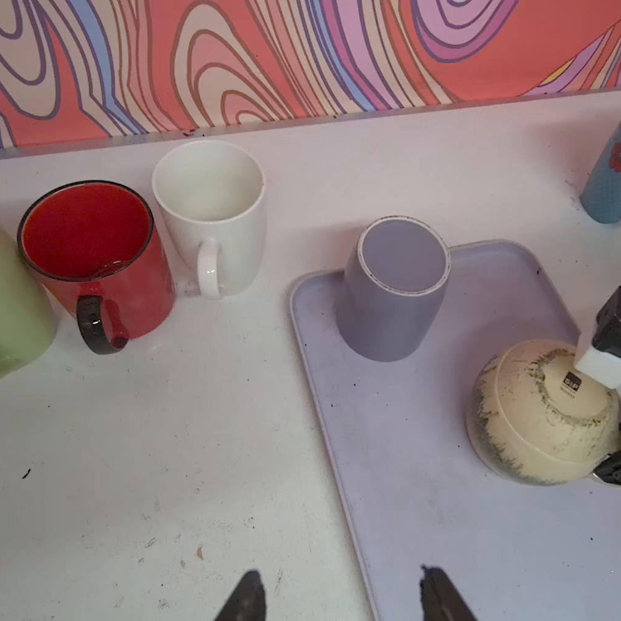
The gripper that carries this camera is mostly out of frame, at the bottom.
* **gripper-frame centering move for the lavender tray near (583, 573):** 7.3 inches to the right, then 7.4 inches down
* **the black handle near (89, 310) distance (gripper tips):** 10.3 inches
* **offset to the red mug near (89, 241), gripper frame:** 8.2 inches to the left, then 0.7 inches up, then 11.3 inches forward
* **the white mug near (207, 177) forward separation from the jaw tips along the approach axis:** 12.0 inches
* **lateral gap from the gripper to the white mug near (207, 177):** 4.3 inches to the left
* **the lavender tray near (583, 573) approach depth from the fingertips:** 5.9 inches
